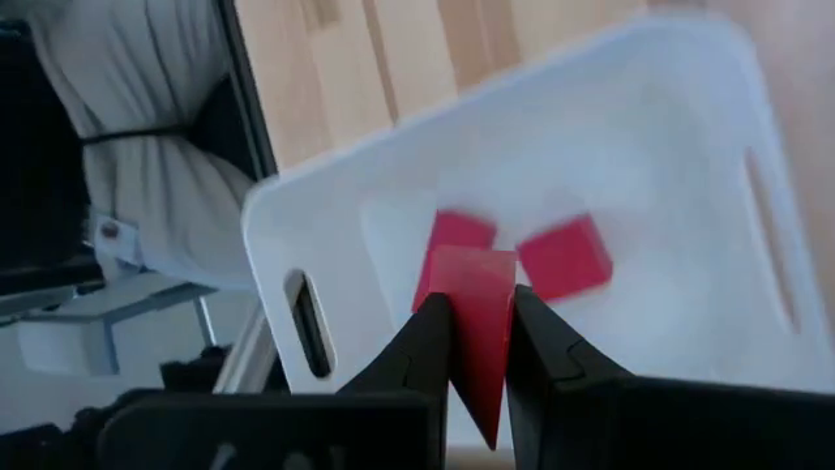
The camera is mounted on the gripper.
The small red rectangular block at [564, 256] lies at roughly 18.9 cm from the camera.
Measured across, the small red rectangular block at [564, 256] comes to 3.6 cm.
